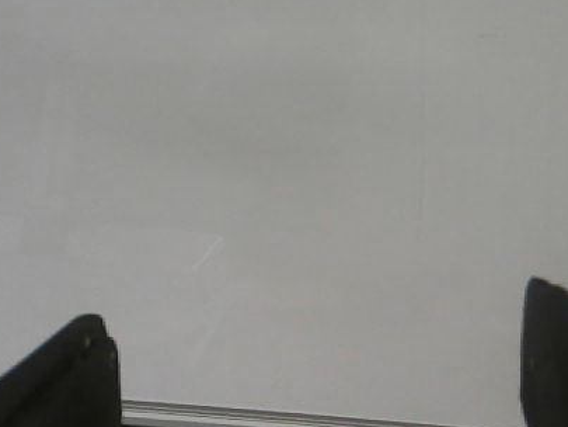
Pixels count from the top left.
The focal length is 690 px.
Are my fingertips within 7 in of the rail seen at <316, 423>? no
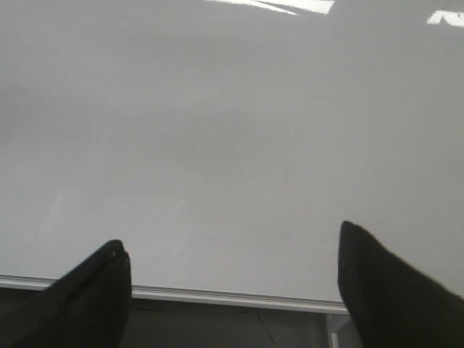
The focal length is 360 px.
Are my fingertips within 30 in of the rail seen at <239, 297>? yes
